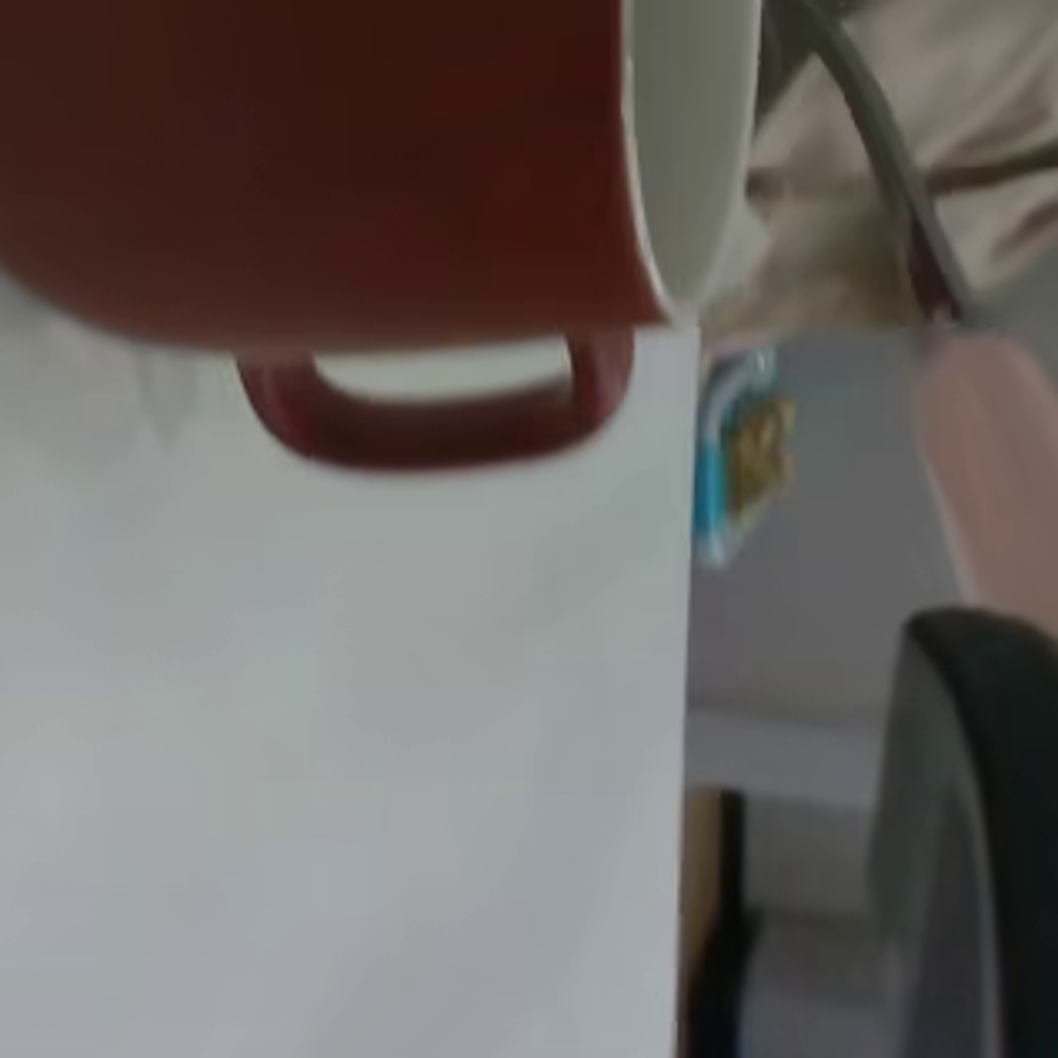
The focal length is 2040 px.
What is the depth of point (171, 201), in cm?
21.9
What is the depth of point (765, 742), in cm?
151.9
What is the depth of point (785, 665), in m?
1.51
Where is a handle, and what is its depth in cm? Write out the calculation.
Position in the image: (322, 422)
Endpoints: (262, 422), (624, 393)
Span in the image = √((624 − 262)² + (422 − 393)²) = 363 px
Real span ≈ 5.3 cm
Distance from the camera = focal length × real span / span in the image = 2040 × 5.3 / 363 = 29.8 cm
